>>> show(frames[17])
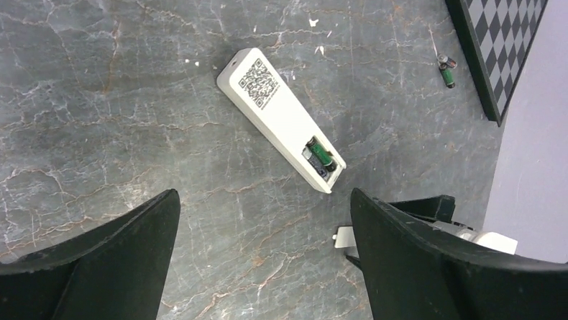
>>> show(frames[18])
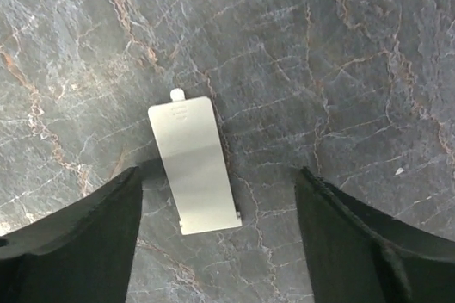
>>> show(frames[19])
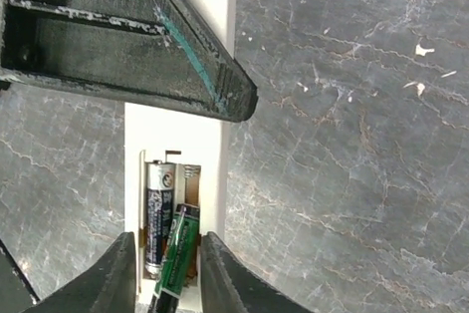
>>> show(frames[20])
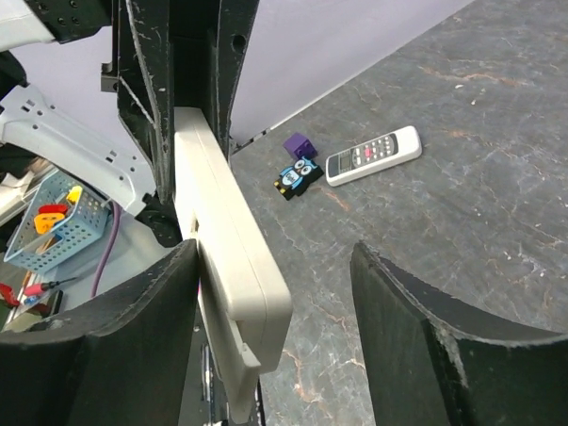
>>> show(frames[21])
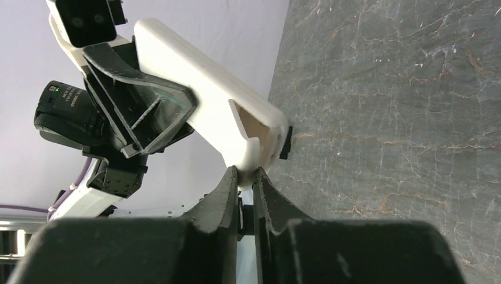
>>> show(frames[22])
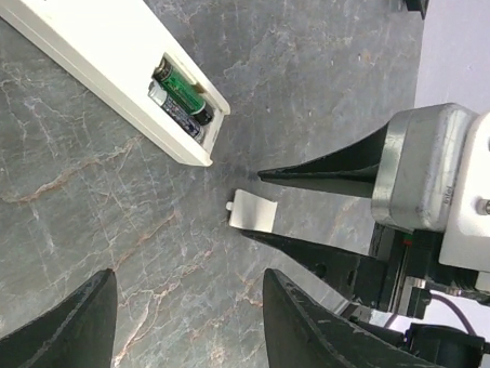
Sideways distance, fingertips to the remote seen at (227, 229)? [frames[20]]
left by 1.6 centimeters
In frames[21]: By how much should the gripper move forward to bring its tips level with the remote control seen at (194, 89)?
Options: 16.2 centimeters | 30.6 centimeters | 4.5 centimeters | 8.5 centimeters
4.5 centimeters
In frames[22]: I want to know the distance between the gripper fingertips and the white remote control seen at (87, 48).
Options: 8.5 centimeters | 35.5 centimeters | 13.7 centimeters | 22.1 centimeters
8.5 centimeters
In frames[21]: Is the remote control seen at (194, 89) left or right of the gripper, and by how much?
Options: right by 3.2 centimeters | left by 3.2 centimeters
left by 3.2 centimeters
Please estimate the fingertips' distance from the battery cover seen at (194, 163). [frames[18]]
1.1 centimeters
